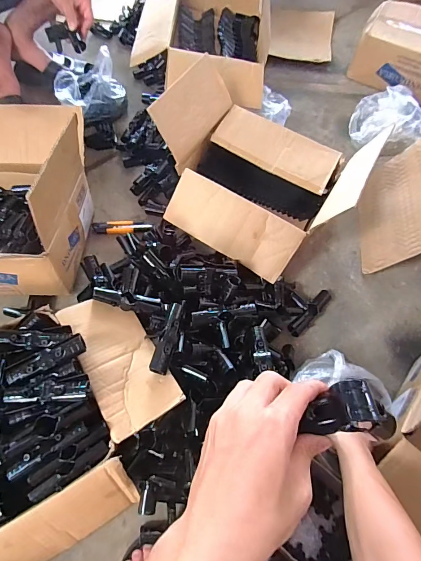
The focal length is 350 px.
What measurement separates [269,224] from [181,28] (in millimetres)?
766

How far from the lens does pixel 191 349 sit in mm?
647

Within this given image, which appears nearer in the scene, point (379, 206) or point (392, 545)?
point (392, 545)

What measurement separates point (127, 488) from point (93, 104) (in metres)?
0.976

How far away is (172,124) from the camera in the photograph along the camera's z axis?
763 millimetres

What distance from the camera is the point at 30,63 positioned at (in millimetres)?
1058

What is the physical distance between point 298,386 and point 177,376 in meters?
0.389

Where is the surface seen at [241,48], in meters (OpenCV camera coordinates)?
(0.095, -0.739, 1.123)

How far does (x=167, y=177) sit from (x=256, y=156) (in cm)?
23.4

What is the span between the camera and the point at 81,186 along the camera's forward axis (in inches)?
30.83

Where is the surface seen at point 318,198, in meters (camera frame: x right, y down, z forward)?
(0.263, -0.201, 0.866)

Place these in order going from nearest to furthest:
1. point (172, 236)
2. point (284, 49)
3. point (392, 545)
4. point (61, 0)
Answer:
1. point (392, 545)
2. point (172, 236)
3. point (61, 0)
4. point (284, 49)

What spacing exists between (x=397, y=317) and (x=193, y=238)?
0.529 m

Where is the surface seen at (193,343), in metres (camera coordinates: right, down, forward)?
(-0.034, 0.120, 0.658)

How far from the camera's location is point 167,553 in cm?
21.3

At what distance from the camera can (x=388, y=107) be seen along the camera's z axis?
3.474 feet

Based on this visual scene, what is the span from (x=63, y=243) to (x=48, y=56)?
30.60 inches

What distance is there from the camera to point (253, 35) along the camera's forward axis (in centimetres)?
115.4

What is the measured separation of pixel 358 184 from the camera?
71.9 cm

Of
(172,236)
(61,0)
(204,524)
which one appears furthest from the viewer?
(61,0)

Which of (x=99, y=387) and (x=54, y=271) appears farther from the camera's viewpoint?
(x=54, y=271)

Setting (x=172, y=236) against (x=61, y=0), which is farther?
(x=61, y=0)

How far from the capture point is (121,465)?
55.2 centimetres
